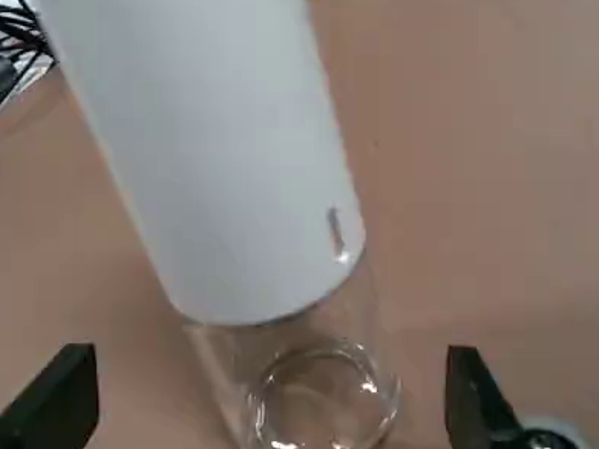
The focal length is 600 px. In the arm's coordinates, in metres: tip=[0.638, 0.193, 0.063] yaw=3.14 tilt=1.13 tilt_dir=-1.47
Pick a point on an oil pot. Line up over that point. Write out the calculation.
Oil pot: at (230, 121)
Going straight down, the gripper lands at: (276, 354)
Error right in the picture ~ 0.008 m, ignoring height (the point only appears left of the landing spot because of the viewpoint)
Error up in the picture ~ 0.008 m
Picture right, in the arm's axes = (cos(yaw), sin(yaw)) = (cos(3.14), sin(3.14)) = (-1.000, 0.002)
Picture up, in the arm's axes = (-sin(yaw), cos(yaw)) = (-0.002, -1.000)
Move = error right * picture right + error up * picture up = 0.008 * (-1.000, 0.002) + 0.008 * (-0.002, -1.000) = (-0.008, -0.008) m
Goal = tip + move = (0.638, 0.193) + (-0.008, -0.008) = (0.630, 0.185) m
Distance to move = sqrt((-0.008)**2 + (-0.008)**2) = 0.011 m
Lined up before moving (within 0.02 m)? 0.011 < 0.02, so yes
